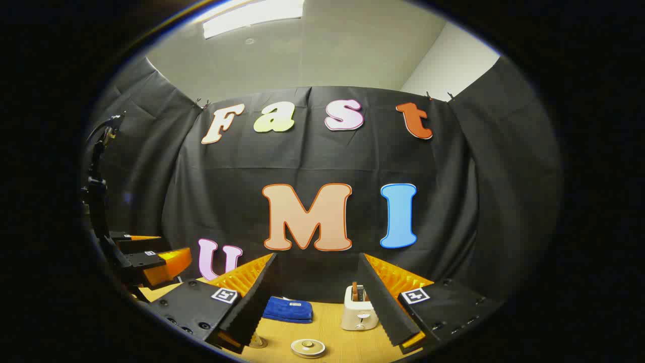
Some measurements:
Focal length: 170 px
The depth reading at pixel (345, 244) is 613 mm.
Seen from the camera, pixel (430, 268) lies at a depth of 497 mm.
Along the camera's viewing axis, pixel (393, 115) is 738 mm out.
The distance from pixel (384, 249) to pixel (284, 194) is 492 mm.
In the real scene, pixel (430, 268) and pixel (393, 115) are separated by 877 mm, point to point.
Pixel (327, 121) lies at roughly 771 mm from the camera.
